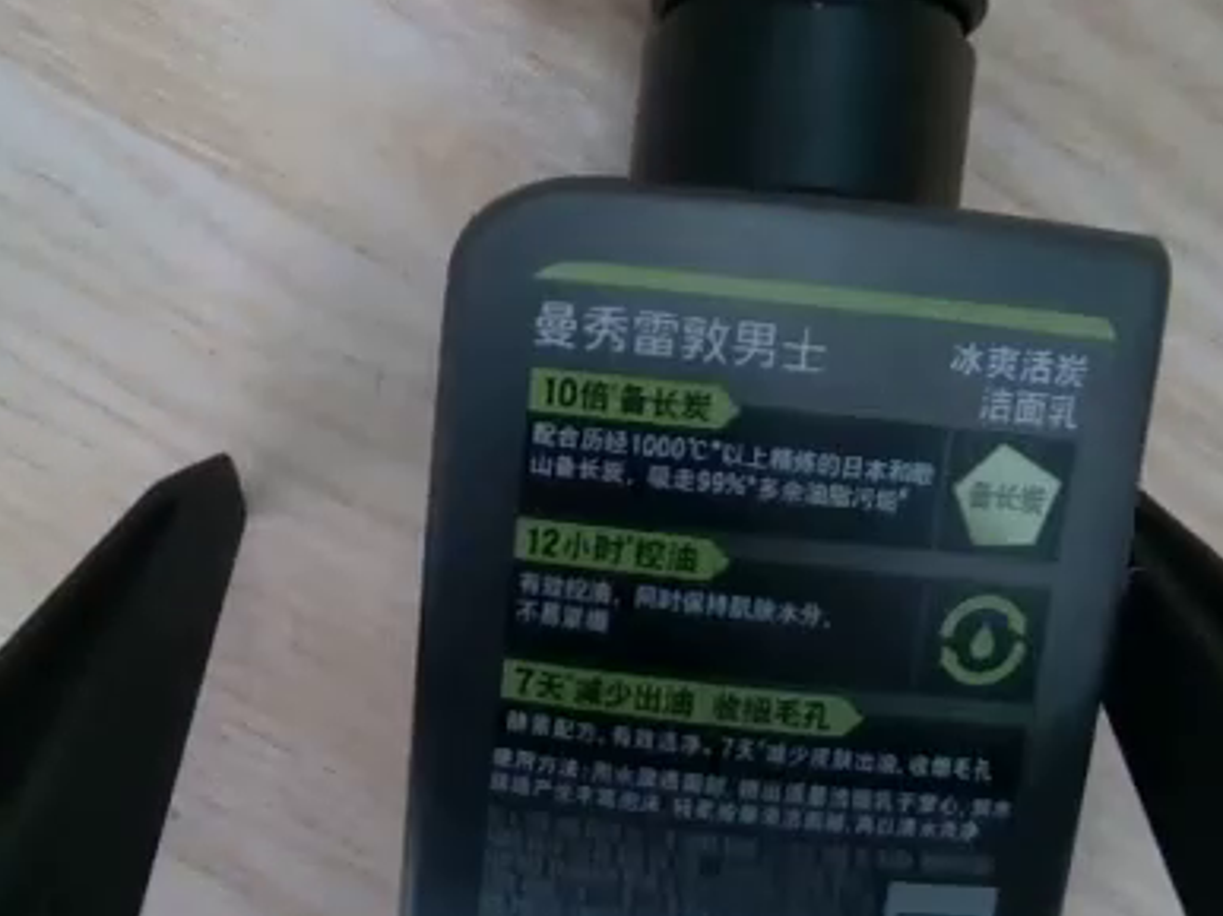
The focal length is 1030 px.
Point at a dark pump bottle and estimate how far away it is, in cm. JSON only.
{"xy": [800, 375], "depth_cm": 8.6}
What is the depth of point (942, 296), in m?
0.09
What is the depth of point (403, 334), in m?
0.13
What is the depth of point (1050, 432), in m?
0.09
